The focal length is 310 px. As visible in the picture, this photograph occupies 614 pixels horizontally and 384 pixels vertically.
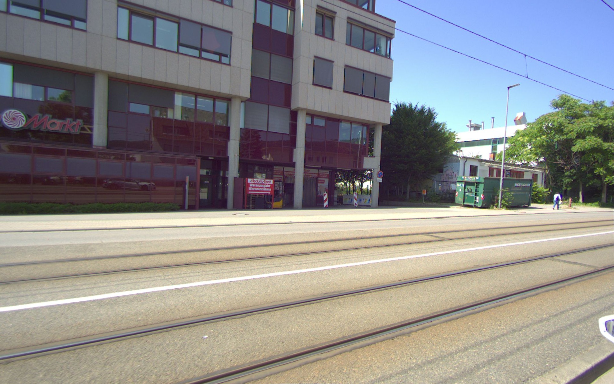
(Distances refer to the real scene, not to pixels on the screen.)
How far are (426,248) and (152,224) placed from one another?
8.44m

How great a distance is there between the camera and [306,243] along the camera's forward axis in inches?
277

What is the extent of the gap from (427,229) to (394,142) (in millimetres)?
21435

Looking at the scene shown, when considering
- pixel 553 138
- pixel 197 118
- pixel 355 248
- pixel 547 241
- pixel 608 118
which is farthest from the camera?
pixel 553 138

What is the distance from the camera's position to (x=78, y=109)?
17.2 meters

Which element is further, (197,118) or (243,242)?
(197,118)

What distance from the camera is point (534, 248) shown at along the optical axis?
7.23m

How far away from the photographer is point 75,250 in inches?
220

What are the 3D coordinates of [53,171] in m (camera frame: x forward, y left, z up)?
(15.22, 12.37, 1.07)

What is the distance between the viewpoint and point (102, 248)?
5933 millimetres

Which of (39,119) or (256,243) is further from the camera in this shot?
(39,119)

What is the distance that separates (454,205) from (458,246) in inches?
719

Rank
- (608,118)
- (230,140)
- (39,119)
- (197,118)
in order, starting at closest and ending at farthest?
(39,119) < (230,140) < (197,118) < (608,118)

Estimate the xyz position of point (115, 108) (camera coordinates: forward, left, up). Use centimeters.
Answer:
(1804, 1111, 472)

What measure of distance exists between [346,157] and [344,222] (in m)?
15.0

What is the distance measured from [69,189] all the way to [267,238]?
13740mm

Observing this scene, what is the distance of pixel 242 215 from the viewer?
13.4 metres

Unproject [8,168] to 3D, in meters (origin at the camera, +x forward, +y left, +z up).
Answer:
(14.39, 13.76, 1.12)

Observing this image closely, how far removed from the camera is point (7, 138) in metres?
15.7

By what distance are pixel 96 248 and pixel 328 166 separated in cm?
2520

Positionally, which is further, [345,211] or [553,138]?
[553,138]

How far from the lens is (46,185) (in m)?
15.1

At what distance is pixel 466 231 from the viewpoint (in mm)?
9642
